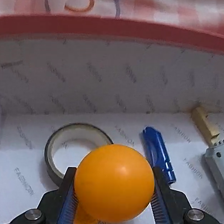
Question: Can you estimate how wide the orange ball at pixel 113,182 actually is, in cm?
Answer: 3.8 centimeters

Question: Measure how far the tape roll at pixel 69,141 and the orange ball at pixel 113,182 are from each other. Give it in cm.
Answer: 8.1 centimeters

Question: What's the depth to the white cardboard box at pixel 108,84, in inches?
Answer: 6.4 inches

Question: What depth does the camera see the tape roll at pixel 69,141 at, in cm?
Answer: 16.3 centimeters

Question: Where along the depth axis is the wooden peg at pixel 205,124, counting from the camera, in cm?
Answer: 19.3 centimeters

